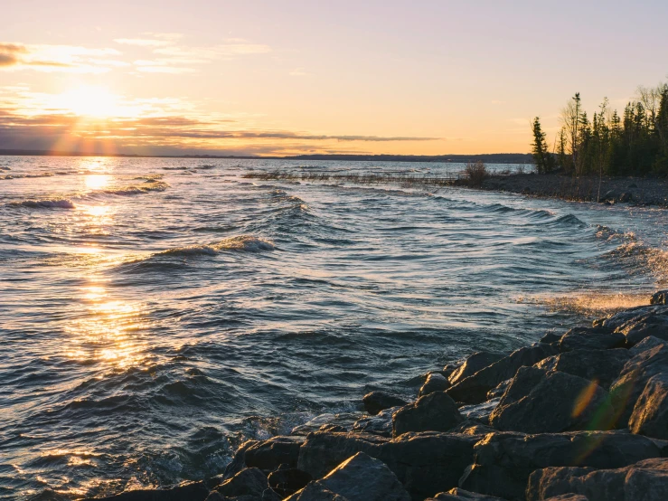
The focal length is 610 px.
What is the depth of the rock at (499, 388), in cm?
730.5
